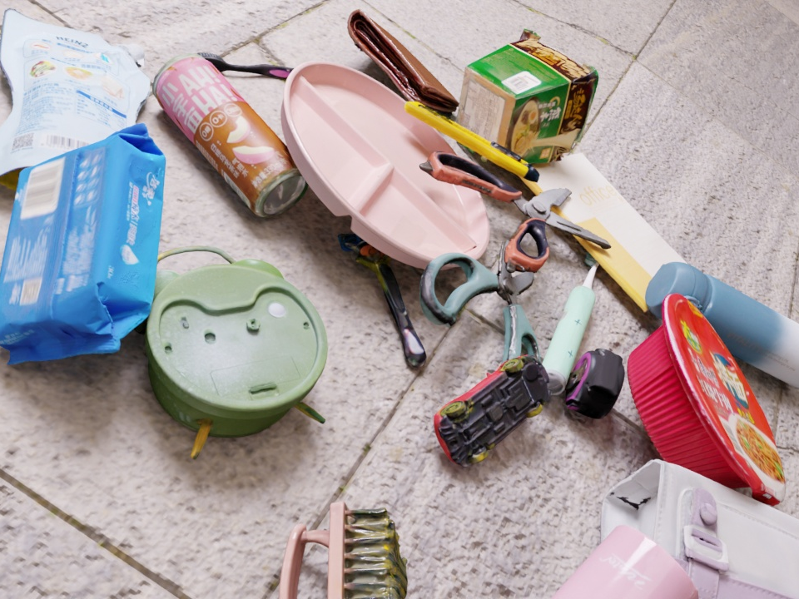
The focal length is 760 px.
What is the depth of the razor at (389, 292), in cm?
64.2
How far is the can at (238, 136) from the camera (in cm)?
64.2
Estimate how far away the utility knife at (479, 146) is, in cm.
76.3
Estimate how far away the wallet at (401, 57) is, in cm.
82.0
